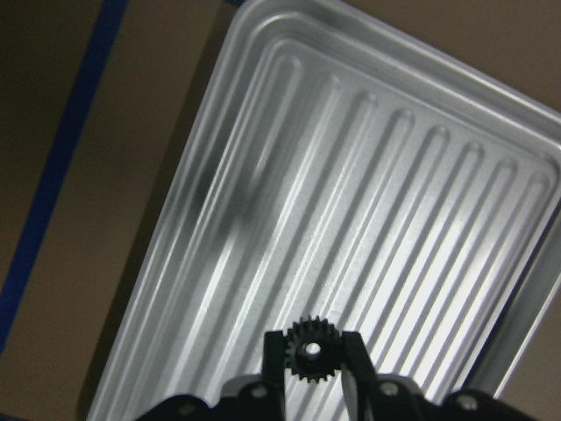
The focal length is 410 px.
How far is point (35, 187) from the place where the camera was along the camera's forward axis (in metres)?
0.19

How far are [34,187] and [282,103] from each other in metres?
0.12

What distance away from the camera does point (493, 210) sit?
214 mm

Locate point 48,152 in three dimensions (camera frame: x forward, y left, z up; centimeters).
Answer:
(18.9, 10.8, 2.7)

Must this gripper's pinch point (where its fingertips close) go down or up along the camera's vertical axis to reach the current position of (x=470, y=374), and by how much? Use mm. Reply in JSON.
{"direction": "down", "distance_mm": 36}

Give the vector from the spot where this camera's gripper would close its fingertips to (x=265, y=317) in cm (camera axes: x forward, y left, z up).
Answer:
(5.4, 2.1, 0.1)

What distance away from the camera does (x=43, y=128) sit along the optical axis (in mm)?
186

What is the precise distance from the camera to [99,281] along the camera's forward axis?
20.3cm

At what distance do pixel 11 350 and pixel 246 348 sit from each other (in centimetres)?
11.9

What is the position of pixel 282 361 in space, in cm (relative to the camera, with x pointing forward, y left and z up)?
(13.1, 0.0, -4.8)

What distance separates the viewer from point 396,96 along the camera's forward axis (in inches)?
7.77

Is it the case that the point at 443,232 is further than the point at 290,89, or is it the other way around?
the point at 443,232

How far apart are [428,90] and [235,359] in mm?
169

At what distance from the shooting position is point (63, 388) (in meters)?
0.21

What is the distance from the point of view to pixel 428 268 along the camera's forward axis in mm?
217

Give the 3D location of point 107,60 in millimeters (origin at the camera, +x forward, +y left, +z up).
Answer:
(183, 79, 67)

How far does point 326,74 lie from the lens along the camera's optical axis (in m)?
0.19

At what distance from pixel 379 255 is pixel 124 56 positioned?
0.16 m

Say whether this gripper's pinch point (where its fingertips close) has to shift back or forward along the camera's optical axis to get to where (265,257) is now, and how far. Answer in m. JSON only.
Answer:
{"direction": "forward", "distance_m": 0.047}

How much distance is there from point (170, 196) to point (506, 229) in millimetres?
175

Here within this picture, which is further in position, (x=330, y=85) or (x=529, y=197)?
(x=529, y=197)

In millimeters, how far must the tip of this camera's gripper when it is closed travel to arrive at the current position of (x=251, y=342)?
64

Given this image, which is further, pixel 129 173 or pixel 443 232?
pixel 443 232

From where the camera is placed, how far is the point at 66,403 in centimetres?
21.4

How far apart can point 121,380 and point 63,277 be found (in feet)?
0.20
